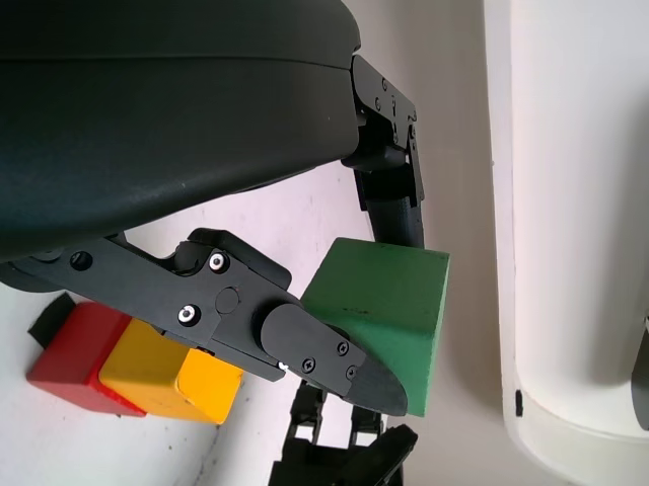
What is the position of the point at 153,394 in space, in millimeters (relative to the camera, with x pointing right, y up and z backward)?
(-85, -78, -197)

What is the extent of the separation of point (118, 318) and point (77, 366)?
0.097 feet

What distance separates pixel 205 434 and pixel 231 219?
0.187m

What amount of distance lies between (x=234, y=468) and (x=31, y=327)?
0.795ft

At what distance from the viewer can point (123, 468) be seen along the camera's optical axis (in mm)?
265

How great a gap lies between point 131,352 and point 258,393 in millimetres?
229

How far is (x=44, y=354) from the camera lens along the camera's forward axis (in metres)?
0.217

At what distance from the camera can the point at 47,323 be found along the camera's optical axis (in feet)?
0.724

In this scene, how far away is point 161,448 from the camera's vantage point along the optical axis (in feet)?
0.966

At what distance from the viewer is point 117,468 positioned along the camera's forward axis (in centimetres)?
26.1

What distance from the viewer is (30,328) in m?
0.214

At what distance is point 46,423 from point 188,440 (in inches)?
4.82

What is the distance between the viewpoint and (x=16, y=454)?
210mm

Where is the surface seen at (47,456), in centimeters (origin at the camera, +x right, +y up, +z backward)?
(-15.6, -12.3, -22.3)

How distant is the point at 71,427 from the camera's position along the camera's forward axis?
0.235 meters

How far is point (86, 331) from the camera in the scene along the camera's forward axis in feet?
0.712

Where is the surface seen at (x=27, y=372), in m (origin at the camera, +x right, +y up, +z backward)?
(-0.161, -0.072, -0.214)
